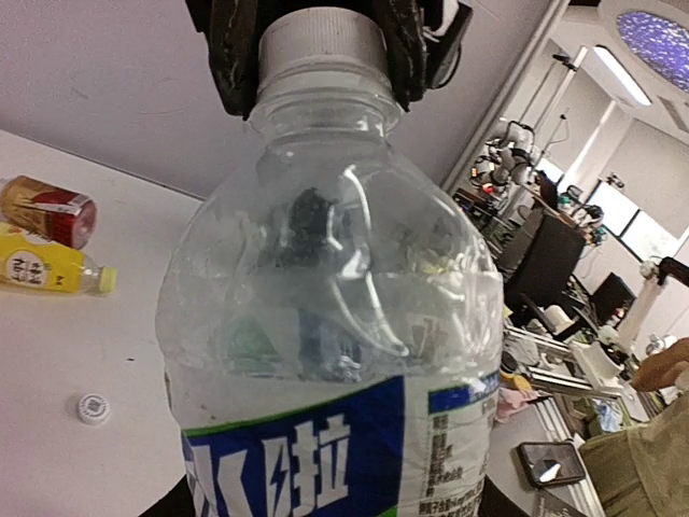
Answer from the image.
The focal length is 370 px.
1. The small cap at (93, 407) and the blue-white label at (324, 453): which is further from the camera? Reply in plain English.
The small cap is the farther one.
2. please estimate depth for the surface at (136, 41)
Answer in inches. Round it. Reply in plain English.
Maybe 20 inches.
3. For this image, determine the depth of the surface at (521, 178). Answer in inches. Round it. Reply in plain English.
Roughly 77 inches from the viewpoint.
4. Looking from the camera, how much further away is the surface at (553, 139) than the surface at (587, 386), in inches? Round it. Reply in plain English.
My estimate is 100 inches.
